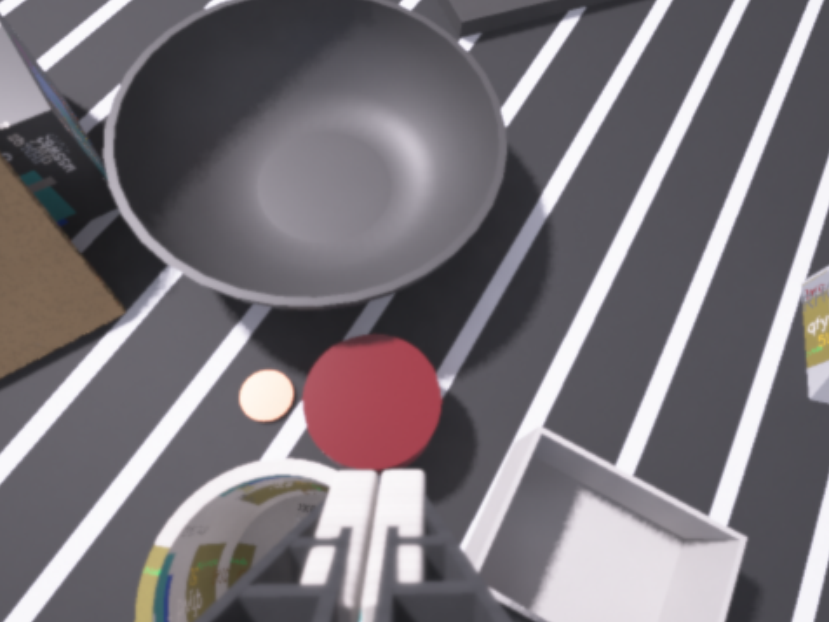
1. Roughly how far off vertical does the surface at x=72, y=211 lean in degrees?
0°
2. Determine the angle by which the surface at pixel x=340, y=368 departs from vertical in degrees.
90°
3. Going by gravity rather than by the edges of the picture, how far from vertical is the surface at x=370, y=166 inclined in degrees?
90°
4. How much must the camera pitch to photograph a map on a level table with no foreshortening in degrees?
22°
